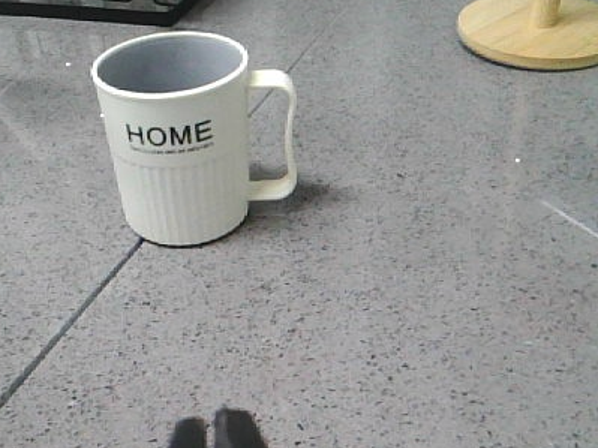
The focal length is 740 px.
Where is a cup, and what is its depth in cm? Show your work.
Position in the image: (171, 198)
Edges: (181, 32), (228, 232)
Size in the image = √((228 − 181)² + (232 − 32)²) = 205 px
Physical size ≈ 11.4 cm
Depth = focal length × physical size / size in the image = 740 × 11.4 / 205 = 41.2 cm
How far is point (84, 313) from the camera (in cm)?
38.6
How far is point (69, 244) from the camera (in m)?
0.433
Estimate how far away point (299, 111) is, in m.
0.538
